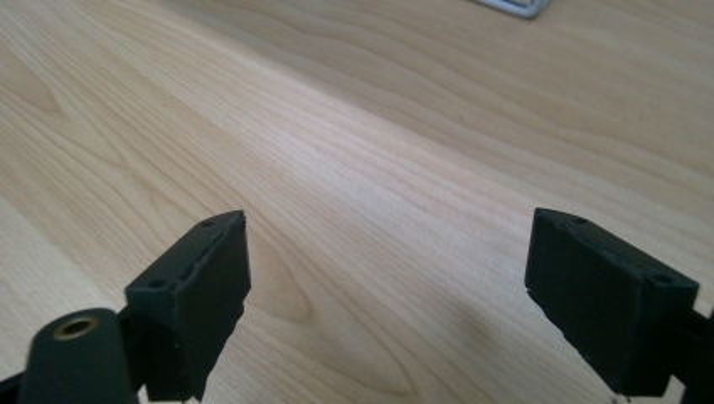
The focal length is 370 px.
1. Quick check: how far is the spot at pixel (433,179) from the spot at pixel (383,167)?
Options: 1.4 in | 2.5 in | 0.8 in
0.8 in
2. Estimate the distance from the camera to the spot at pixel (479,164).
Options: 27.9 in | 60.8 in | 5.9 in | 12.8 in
5.9 in
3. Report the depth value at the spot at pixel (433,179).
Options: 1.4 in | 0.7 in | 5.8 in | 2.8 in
5.8 in
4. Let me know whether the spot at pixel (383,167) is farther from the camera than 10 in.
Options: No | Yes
No
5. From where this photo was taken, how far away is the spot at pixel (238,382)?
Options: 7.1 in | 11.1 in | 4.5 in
4.5 in
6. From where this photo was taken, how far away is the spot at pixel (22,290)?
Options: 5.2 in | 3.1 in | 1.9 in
5.2 in
